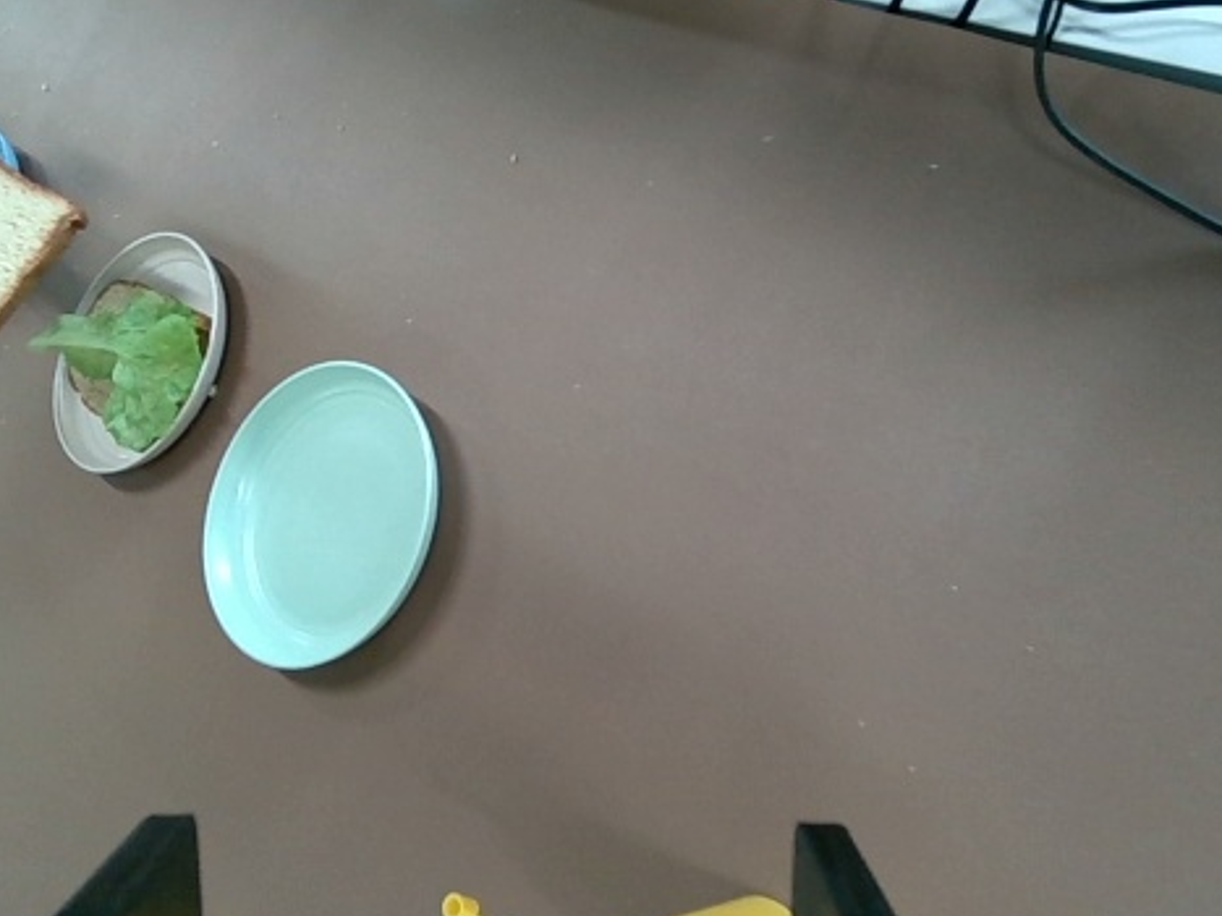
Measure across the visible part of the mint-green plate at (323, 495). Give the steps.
Physical size ≈ 19.7 cm
Opposite edges: (283, 666), (358, 364)
Size in the image = √((358 - 283)² + (666 - 364)²) = 311 px
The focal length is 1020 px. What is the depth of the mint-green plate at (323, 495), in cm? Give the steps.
Distance from the camera = focal length × physical size / size in the image = 1020 × 19.7 / 311 = 64.6 cm
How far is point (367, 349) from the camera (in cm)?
69.0
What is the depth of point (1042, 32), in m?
0.481
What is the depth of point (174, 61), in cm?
92.2
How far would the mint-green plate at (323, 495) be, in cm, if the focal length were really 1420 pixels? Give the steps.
Distance from the camera = focal length × physical size / size in the image = 1420 × 19.7 / 311 = 89.9 cm
